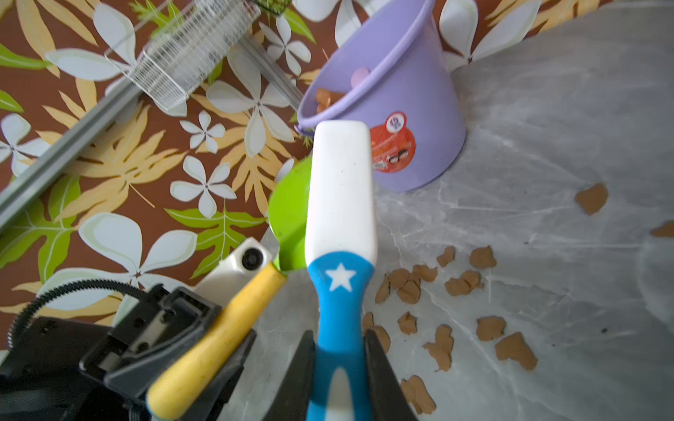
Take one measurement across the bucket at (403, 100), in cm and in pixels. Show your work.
Physical size ≈ 23.0 cm
Opposite edges: (340, 48), (465, 131)
Size in the image = sqrt((465 - 340)^2 + (131 - 48)^2) = 150 px
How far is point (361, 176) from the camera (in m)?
0.127
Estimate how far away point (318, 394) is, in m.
0.072
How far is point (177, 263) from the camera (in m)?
0.564
